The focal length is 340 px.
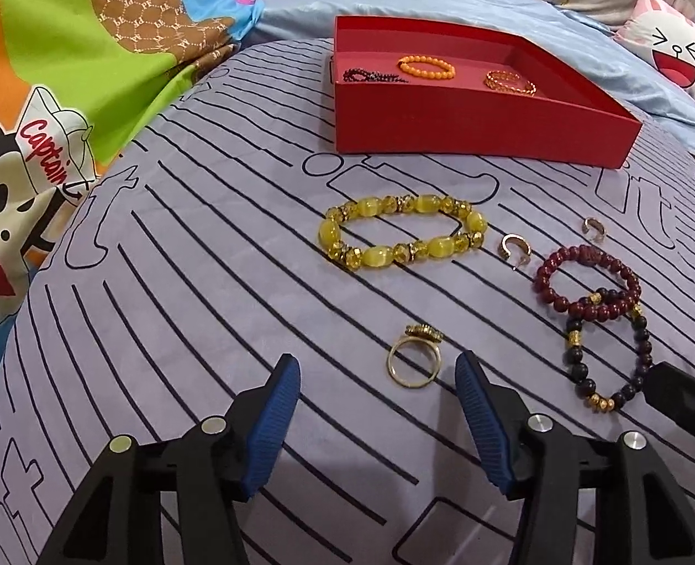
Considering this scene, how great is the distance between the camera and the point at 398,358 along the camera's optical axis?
0.427 feet

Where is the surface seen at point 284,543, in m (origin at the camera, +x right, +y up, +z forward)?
(-0.023, -0.089, 0.090)

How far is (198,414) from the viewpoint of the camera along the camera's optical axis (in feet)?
0.382

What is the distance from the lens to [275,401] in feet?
0.309

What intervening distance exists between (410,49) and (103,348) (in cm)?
41.5

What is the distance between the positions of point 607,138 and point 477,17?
41.6cm

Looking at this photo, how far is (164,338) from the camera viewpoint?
5.27 inches

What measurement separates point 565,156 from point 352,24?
27.9 cm

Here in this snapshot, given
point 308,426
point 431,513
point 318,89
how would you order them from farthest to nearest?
1. point 318,89
2. point 308,426
3. point 431,513

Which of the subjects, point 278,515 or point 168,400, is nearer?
point 278,515

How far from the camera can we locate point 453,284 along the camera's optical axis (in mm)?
150

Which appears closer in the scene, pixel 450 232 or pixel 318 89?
pixel 450 232

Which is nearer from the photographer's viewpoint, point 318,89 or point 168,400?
point 168,400

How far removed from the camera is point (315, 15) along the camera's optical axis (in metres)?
0.411

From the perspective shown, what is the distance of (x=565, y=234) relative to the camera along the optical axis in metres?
0.168

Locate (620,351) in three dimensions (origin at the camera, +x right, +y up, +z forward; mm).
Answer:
(133, -36, 125)

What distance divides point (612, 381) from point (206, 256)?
0.205 m

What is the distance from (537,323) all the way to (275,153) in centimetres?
18.3

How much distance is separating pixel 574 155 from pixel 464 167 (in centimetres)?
9.7

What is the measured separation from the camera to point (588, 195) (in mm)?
187

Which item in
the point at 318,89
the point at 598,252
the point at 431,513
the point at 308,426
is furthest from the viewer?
the point at 318,89

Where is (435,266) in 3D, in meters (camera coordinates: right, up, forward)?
(0.041, 0.007, 0.156)

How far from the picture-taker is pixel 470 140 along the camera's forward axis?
0.641 ft
